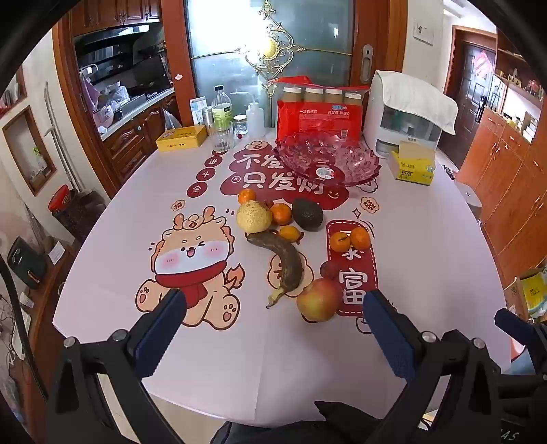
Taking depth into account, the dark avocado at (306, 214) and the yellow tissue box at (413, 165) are 402 mm apart.
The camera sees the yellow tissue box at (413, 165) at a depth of 497 mm.
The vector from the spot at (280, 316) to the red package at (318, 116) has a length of 558 mm.
